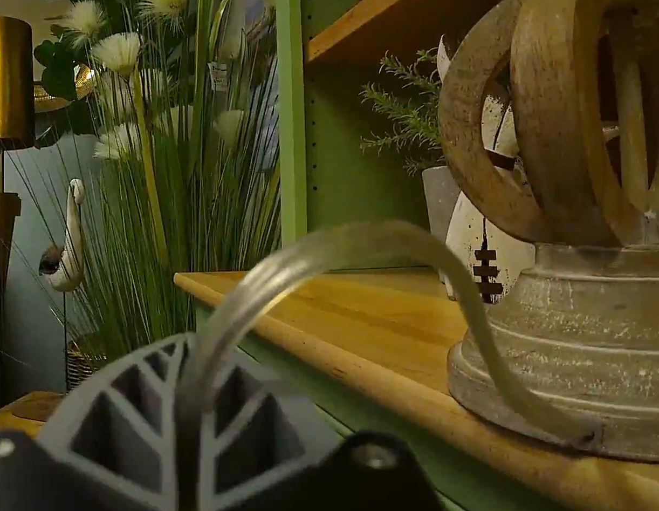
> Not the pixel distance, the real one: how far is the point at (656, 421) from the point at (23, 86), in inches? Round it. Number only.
70
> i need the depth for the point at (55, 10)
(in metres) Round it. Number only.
1.93
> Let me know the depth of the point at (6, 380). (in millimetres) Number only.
1914
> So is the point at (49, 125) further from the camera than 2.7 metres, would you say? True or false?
false
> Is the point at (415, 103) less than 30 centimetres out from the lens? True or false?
false
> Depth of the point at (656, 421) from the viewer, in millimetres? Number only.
152
